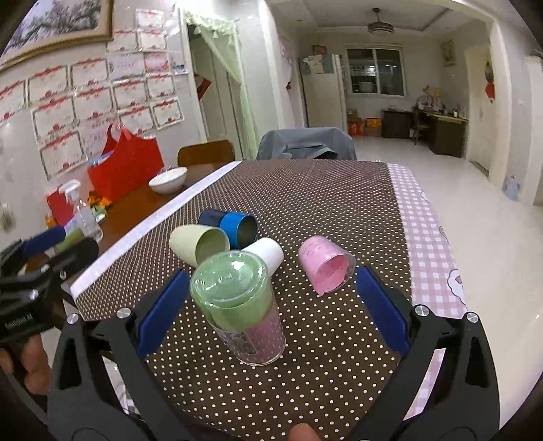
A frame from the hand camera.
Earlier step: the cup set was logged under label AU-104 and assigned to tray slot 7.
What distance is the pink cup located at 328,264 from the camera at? 27.4 cm
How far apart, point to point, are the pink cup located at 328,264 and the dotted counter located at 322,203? 23.9 cm
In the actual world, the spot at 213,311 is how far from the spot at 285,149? 99.1 cm
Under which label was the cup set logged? AU-104
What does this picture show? A black two-fingered gripper reaches over a table with a dotted brown cloth and several colored cups, in a home with a hallway and another room behind.
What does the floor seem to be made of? It seems to be made of smooth, pale tile or stone.
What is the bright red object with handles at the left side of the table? It looks like a red bag.
